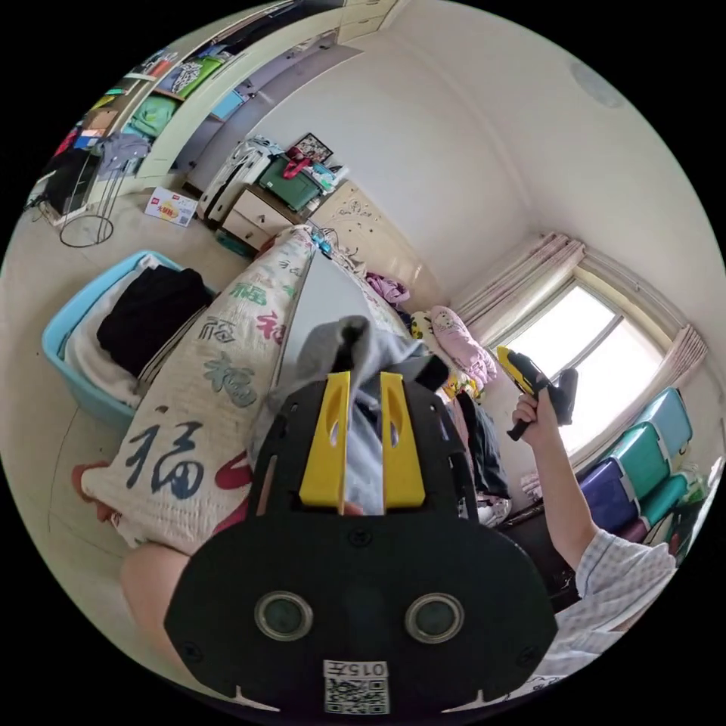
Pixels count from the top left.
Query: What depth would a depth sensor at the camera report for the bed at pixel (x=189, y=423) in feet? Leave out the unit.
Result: 0.6
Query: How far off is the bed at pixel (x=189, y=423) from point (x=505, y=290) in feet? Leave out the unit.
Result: 8.9
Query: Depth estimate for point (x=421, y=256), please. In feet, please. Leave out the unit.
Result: 7.3
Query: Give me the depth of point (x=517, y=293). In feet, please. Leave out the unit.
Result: 6.2
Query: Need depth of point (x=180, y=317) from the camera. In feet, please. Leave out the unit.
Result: 1.4
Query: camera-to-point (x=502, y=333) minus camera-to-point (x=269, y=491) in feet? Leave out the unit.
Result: 6.6
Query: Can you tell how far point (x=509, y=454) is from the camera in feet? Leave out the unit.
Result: 4.9
